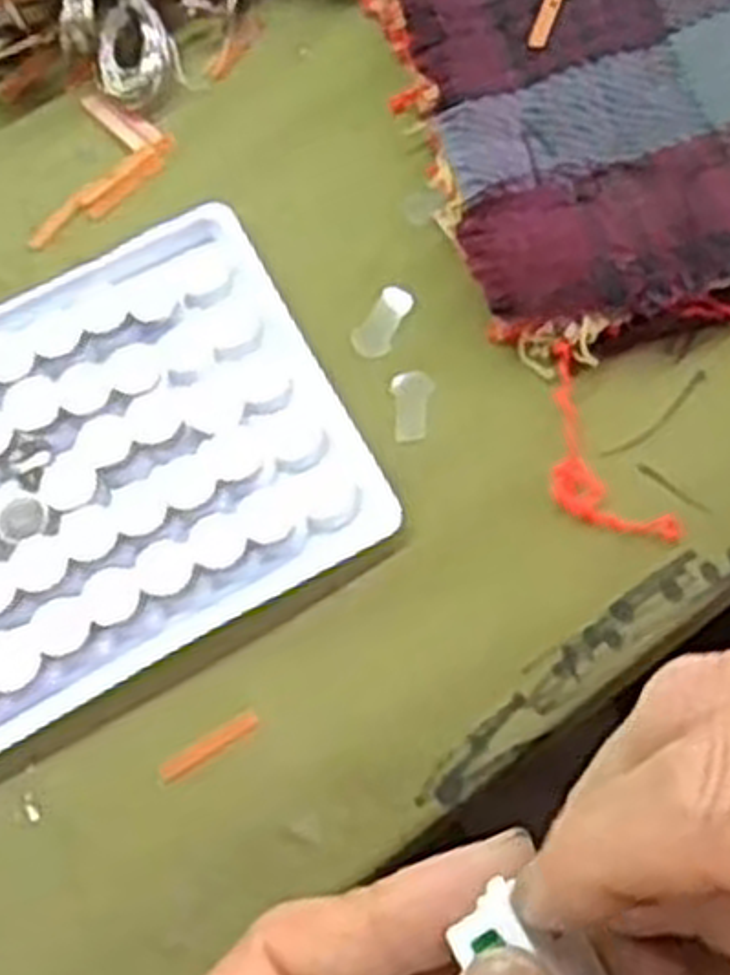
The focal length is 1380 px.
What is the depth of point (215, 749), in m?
0.281
